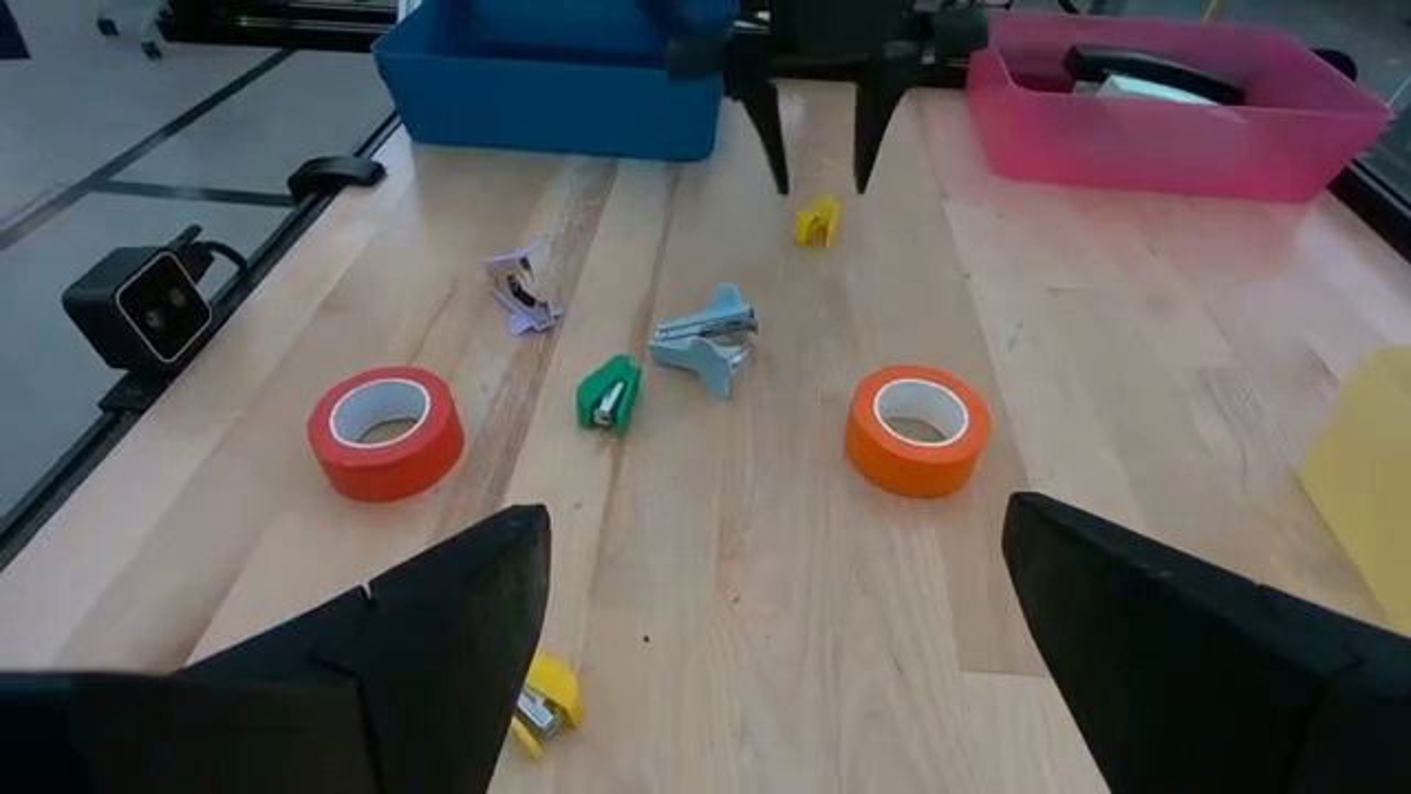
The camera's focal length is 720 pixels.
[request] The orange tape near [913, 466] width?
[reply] 0.062 m
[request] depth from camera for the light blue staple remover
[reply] 0.350 m
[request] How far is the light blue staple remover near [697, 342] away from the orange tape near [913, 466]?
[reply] 0.118 m
